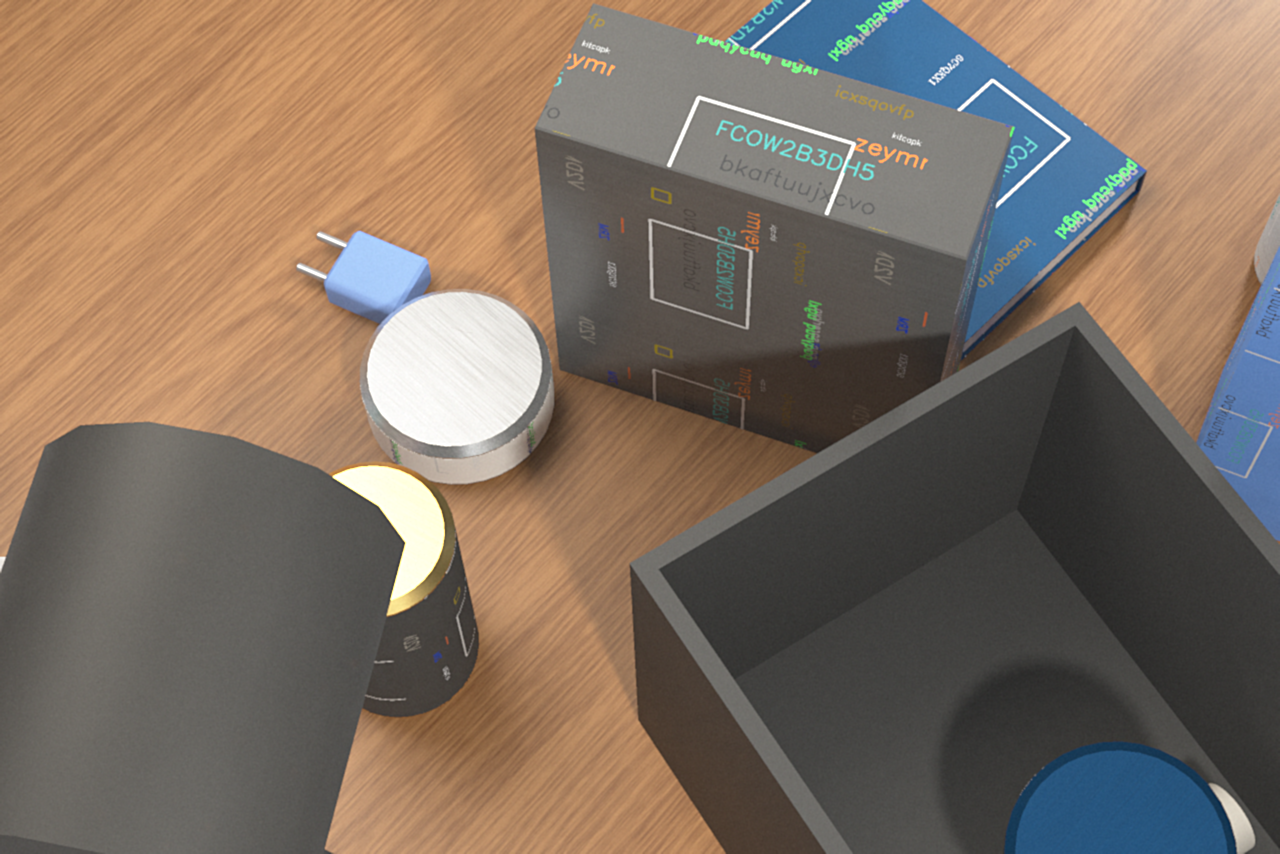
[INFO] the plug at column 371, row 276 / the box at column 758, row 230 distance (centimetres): 24.1
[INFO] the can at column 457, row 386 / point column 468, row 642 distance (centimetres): 12.0
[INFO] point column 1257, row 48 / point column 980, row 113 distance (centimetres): 15.1
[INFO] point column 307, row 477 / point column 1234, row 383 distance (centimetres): 52.2
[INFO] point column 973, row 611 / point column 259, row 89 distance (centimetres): 43.3
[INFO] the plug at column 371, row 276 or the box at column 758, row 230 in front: box
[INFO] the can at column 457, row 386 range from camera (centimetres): 99.4
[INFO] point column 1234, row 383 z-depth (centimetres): 89.8
